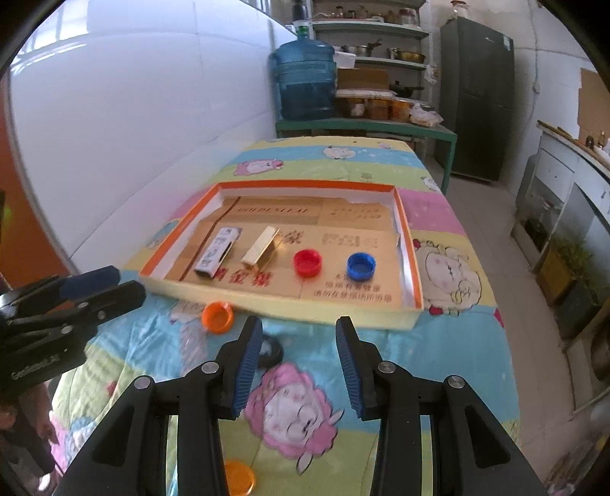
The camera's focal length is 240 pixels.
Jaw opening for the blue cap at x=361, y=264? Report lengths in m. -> Around 0.030 m
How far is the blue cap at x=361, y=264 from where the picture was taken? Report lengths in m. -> Around 0.249 m
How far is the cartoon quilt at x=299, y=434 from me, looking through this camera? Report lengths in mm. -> Around 138 mm
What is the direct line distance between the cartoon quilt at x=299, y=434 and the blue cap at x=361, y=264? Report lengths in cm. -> Around 17.9 cm
